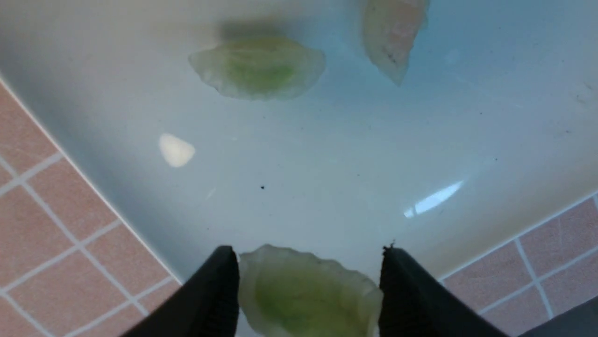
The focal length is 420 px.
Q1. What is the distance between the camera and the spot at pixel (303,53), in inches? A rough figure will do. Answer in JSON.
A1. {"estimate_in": 7}

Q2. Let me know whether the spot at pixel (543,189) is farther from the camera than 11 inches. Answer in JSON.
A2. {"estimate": false}

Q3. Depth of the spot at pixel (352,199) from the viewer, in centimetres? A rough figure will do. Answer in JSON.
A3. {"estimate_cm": 21}

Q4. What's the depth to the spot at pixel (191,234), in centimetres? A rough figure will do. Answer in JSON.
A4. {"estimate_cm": 20}

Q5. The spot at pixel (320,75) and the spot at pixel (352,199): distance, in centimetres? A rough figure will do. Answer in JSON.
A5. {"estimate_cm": 6}

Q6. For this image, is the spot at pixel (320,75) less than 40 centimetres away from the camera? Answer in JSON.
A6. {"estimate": true}

